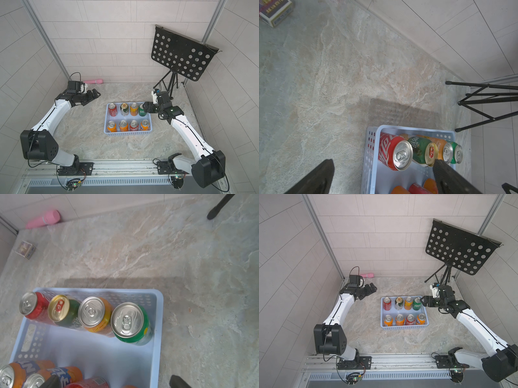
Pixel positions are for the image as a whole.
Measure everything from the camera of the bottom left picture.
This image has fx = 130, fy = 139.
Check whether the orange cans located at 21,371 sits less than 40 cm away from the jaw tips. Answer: yes
